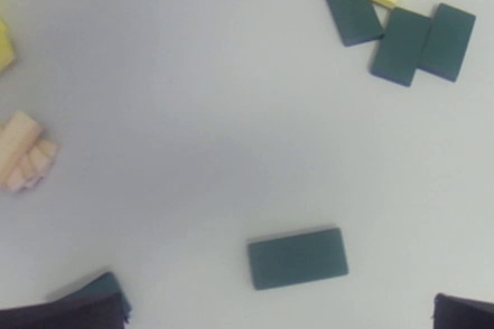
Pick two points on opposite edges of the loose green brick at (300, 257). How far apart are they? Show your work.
Physical span ≈ 4.3 cm
Opposite edges: (249, 266), (345, 250)
Apparent span = √((345 - 249)² + (266 - 250)²) = 97 px
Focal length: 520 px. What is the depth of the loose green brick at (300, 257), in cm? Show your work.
Depth = focal length × physical span / apparent span = 520 × 4.3 / 97 = 23.1 cm
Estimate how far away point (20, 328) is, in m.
0.065
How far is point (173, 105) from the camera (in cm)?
25.6
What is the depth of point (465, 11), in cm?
25.2
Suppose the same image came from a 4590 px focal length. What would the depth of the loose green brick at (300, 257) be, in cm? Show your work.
Depth = focal length × physical span / apparent span = 4590 × 4.3 / 97 = 203.5 cm
